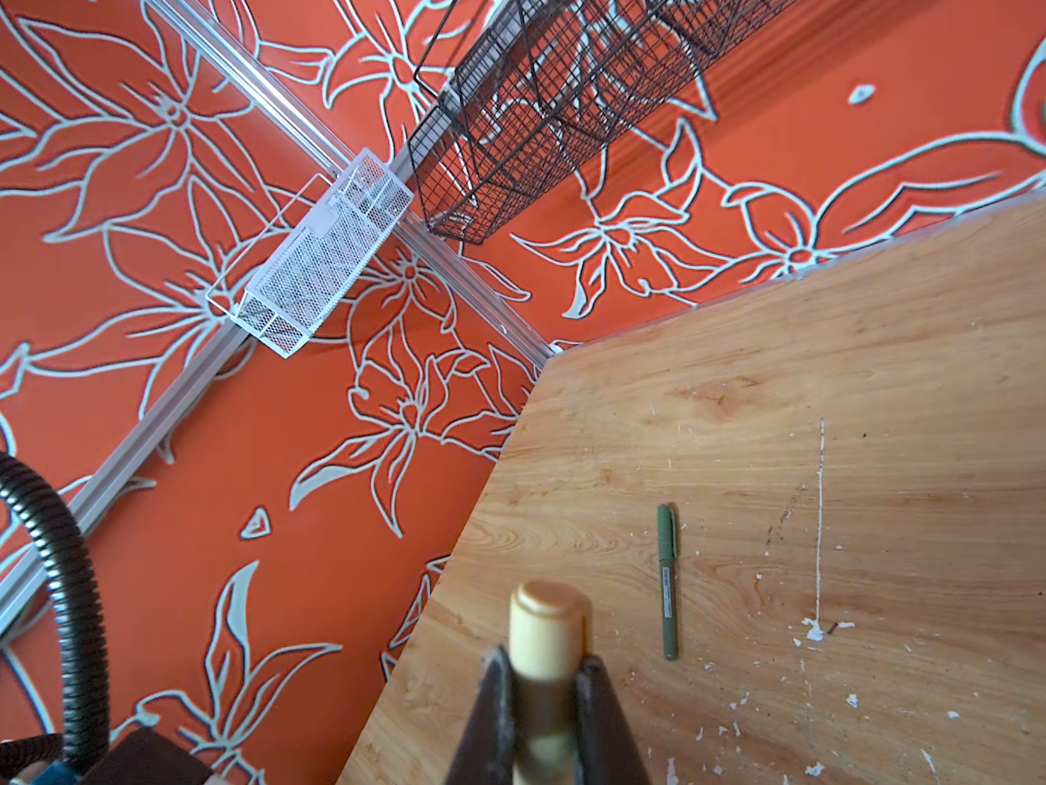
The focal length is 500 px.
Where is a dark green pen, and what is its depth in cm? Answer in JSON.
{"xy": [669, 583], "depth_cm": 44.8}
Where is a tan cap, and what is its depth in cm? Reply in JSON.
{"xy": [543, 622], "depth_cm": 8.4}
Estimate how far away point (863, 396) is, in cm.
42.4
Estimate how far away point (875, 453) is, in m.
0.389
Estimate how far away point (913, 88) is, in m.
0.426
